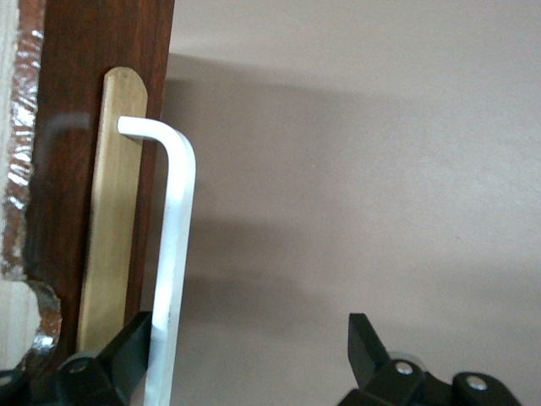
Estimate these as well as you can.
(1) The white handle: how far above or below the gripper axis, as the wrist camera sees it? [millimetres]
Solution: 78 millimeters up.
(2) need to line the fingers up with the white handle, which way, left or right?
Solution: That's left.
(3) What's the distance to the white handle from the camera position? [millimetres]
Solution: The depth is 131 millimeters.
